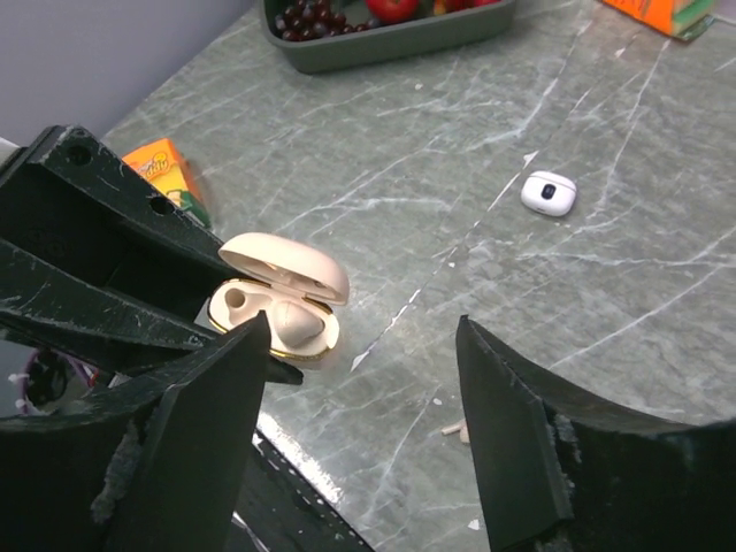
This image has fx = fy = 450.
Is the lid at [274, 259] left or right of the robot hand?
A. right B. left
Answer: B
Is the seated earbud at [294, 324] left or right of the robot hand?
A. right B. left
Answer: B
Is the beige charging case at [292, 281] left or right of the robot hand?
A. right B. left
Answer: B
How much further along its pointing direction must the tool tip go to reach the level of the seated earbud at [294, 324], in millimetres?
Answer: 9 mm
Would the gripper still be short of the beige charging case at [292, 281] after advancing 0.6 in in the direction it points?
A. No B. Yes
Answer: B
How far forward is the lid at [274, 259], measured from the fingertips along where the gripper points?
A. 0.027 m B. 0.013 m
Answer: A
